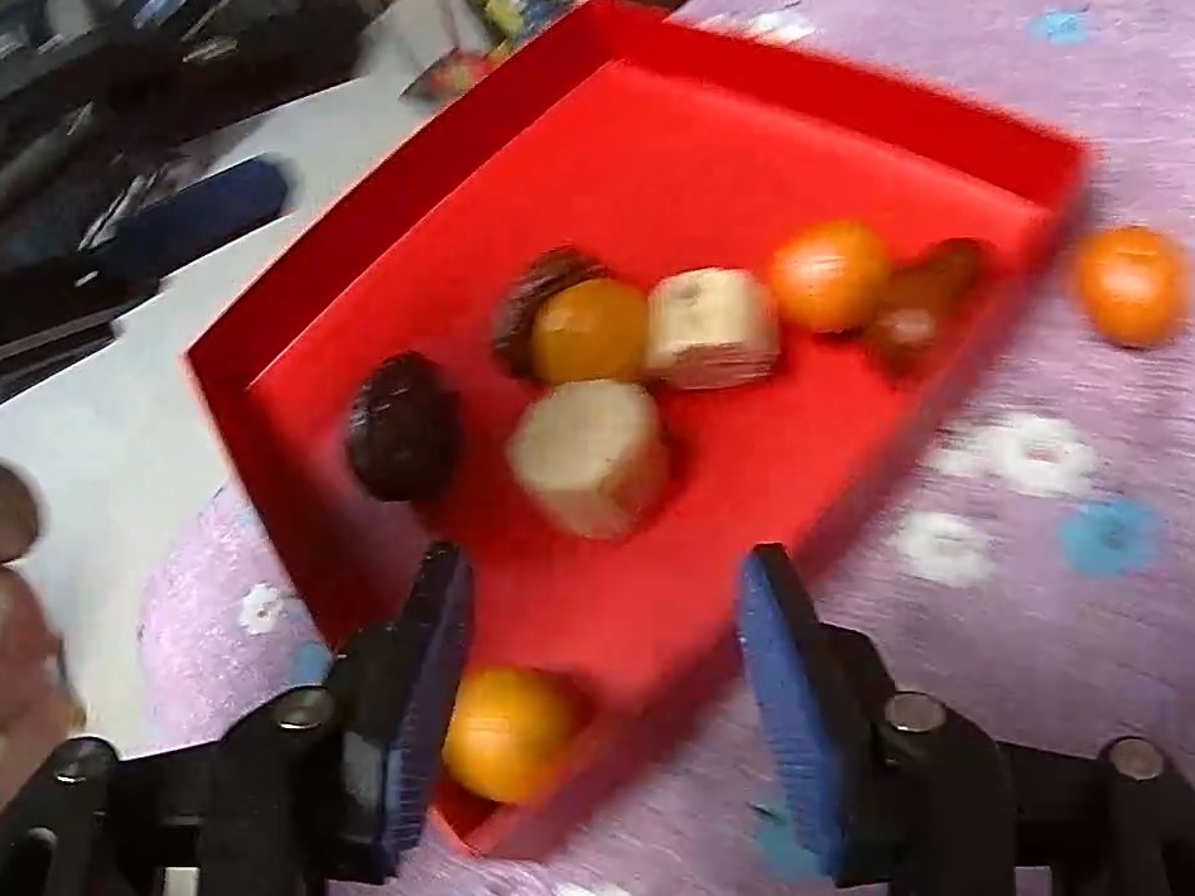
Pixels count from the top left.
How far from the red box seen at 644,140 is the orange seen at 510,733?
About 22.1 centimetres.
The dark fruit seen at 398,425 width?
About 3.3 centimetres.
Hey, which is nearer the camera, the red box or the dark fruit seen at 398,425?
The dark fruit.
I'd like the distance from the camera to the orange seen at 510,733.
About 14.6 centimetres.
